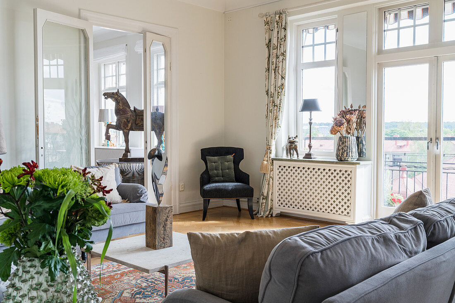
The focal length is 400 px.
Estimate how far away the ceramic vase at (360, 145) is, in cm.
490.8
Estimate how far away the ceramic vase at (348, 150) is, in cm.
475.0
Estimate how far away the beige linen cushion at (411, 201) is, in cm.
199.5
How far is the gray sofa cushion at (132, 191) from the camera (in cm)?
396.3
